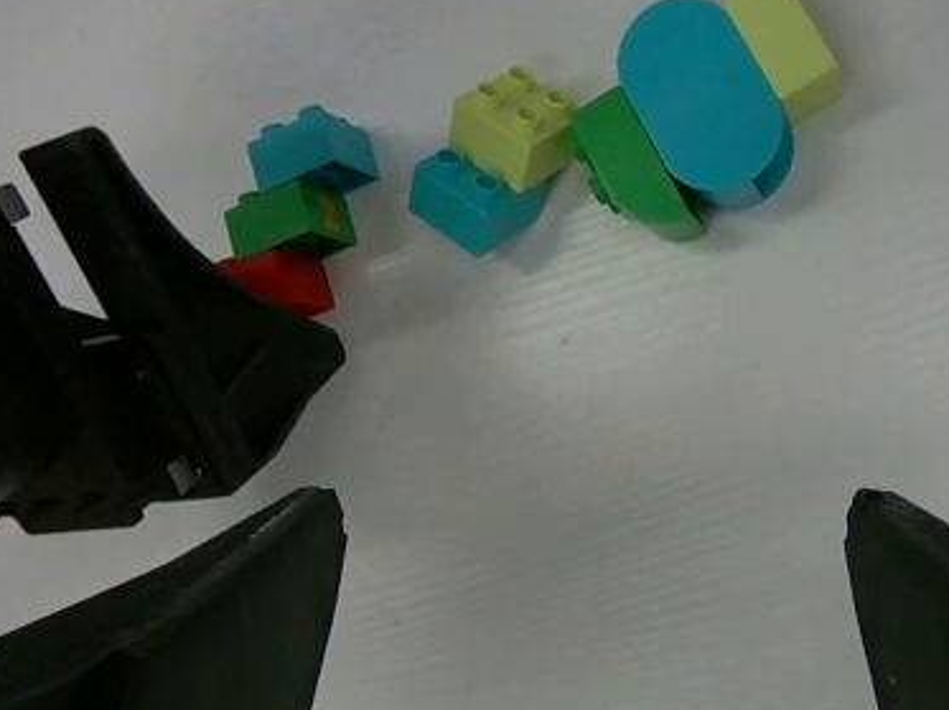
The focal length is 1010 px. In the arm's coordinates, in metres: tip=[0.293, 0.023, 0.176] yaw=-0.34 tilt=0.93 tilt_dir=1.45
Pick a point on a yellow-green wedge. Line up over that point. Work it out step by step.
Yellow-green wedge: at (784, 24)
Going straight down, the gripper lands at: (759, 460)
Error right in the image ≈ 0.013 m
Error up in the image ≈ 0.128 m
Image right, in the arm's axes = (cos(yaw), sin(yaw)) = (cos(-0.34), sin(-0.34)) = (0.943, -0.333)
Image up, in the arm's axes = (-sin(yaw), cos(yaw)) = (0.333, 0.943)
Move = error right × image right + error up × image up = 0.013 × (0.943, -0.333) + 0.128 × (0.333, 0.943) = (0.055, 0.116) m
Target = tip + move = (0.293, 0.023) + (0.055, 0.116) = (0.348, 0.139) m
Distance to move = √(0.055² + 0.116²) = 0.128 m
Lined up before the move (within 0.02 m)? 0.128 ≥ 0.02, so no
